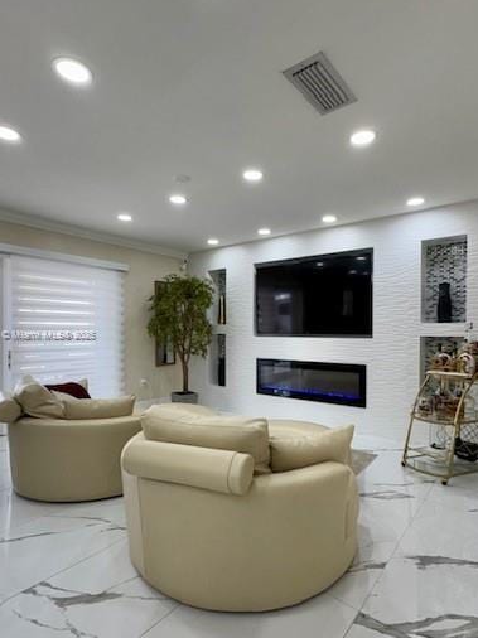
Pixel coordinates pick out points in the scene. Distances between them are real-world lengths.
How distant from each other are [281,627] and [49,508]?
188cm

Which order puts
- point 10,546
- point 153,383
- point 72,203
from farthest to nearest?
point 153,383 → point 72,203 → point 10,546

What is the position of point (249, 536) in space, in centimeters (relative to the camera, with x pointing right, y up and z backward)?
(4, -90, -158)

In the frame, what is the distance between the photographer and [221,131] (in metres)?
2.61

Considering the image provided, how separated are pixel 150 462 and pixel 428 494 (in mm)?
2278

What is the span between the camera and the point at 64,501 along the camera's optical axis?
9.10 feet

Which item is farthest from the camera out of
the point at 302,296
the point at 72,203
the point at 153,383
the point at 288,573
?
the point at 153,383

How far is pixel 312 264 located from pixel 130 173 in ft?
8.43

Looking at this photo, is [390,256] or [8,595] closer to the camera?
[8,595]

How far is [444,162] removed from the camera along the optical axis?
2.99m

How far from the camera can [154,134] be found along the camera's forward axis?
2.66 m

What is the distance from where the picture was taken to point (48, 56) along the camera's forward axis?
6.44 feet

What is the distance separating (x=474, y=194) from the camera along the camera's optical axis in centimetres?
370

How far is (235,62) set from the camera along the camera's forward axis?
77.0 inches

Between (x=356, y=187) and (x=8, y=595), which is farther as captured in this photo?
(x=356, y=187)

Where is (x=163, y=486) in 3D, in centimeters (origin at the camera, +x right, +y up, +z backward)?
(-33, -74, -170)

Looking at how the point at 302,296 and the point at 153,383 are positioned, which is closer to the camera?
the point at 302,296

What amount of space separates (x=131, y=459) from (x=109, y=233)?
4.14 meters

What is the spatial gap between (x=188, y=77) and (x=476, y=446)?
3.72 meters

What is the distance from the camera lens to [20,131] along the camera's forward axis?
2.69 meters

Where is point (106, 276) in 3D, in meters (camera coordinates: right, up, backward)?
(-1.81, 0.57, -5.46)

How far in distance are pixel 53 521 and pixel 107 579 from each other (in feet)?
2.75

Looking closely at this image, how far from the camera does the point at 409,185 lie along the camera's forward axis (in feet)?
11.4
